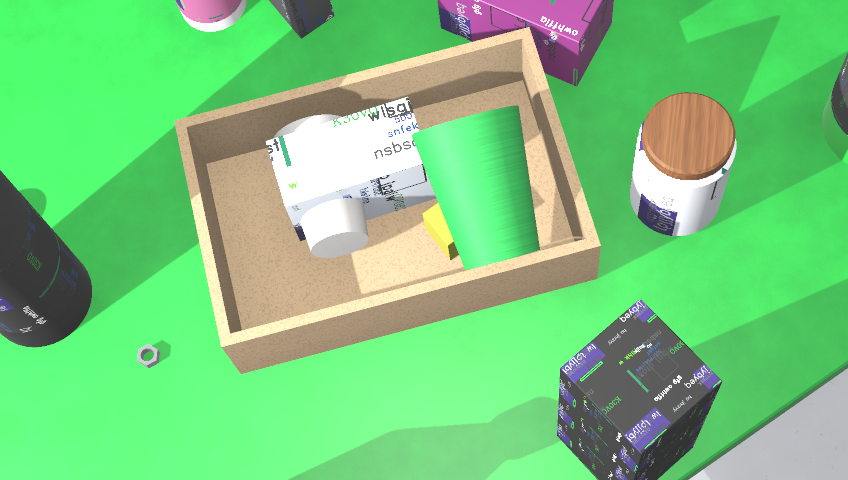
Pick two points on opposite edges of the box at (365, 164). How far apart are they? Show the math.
Real span ≈ 11.3 cm
Endpoints: (280, 191), (416, 149)
Span in the image = √((416 − 280)² + (191 − 149)²) = 142 px
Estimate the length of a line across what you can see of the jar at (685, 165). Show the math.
Real span ≈ 7.1 cm
Endpoints: (636, 150), (727, 178)
Span in the image = √((727 − 636)² + (178 − 150)²) = 95 px
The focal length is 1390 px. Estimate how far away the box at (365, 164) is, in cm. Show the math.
Depth = focal length × real span / span in the image = 1390 × 11.3 / 142 = 110.6 cm
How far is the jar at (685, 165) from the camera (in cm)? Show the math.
Depth = focal length × real span / span in the image = 1390 × 7.1 / 95 = 103.9 cm
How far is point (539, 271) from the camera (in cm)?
108.4
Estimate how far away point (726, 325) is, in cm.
111.2
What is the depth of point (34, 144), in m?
1.221
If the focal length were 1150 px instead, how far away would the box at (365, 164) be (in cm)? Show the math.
Depth = focal length × real span / span in the image = 1150 × 11.3 / 142 = 91.5 cm
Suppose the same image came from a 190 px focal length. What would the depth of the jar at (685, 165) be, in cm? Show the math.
Depth = focal length × real span / span in the image = 190 × 7.1 / 95 = 14.2 cm
